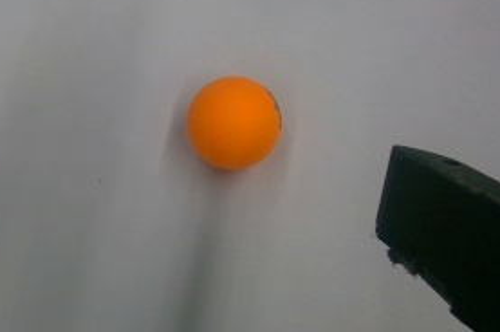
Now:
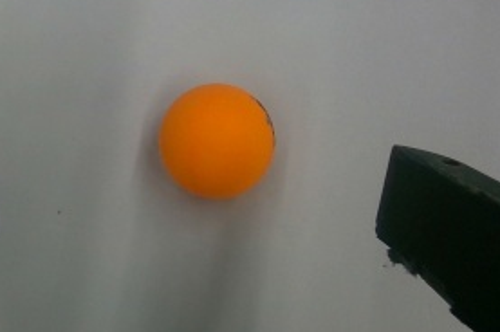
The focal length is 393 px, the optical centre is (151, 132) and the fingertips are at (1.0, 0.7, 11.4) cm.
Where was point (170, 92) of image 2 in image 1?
[194, 89]
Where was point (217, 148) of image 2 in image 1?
[233, 128]
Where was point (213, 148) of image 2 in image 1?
[230, 128]
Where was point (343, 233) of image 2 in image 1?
[343, 214]
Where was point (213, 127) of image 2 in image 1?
[230, 110]
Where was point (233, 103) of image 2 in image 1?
[247, 93]
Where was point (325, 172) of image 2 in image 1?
[328, 158]
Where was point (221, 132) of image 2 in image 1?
[236, 115]
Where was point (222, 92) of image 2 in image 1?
[238, 84]
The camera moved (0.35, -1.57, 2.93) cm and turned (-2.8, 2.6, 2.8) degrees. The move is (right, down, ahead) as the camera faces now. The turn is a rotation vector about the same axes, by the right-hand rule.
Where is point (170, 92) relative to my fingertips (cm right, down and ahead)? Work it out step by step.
In image 1: (194, 89)
Lens distortion: small
With the camera's turn undone = (194, 89) rotated by (2.8, -2.6, -2.8) degrees = (174, 68)
Disparity in y = 68 - 92 = -24 px
Pixels from centre = 68 - 132 = -64 px
Depth = (focal length * move down - pixels from centre * move ahead) / disparity = (393 * (-1.57) - (-64) * 2.93) / (-24) = (-617.01 - (-187.52)) / (-24) = -429.49 / (-24) = 17.9 cm
Right of the camera = (x - centre x) * depth / focal length = (170 - 151) * 17.9 / 393 = 0.9 cm
Down from the camera = (y - centre y) * depth / focal length = (92 - 132) * 17.9 / 393 = -1.8 cm
Offset = (right, down, depth) - fingertips = (0.9, -1.8, 17.9) - (1.0, 0.7, 11.4) = (-0.1, -2.5, 6.5) cm
Would closing now pinch that exact spot? no
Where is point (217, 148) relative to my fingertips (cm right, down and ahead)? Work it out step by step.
In image 1: (233, 128)
Lens distortion: small
With the camera's turn undone = (233, 128) rotated by (2.8, -2.6, -2.8) degrees = (214, 105)
Disparity in y = 105 - 148 = -43 px
Pixels from centre = 105 - 132 = -27 px
Depth = (focal length * move down - pixels from centre * move ahead) / disparity = (393 * (-1.57) - (-27) * 2.93) / (-43) = (-617.01 - (-79.11)) / (-43) = -537.9 / (-43) = 12.5 cm
Right of the camera = (x - centre x) * depth / focal length = (217 - 151) * 12.5 / 393 = 2.1 cm
Down from the camera = (y - centre y) * depth / focal length = (148 - 132) * 12.5 / 393 = 0.5 cm
Offset = (right, down, depth) - fingertips = (2.1, 0.5, 12.5) - (1.0, 0.7, 11.4) = (1.1, -0.2, 1.1) cm
Would closing now pinch that exact spot? maybe
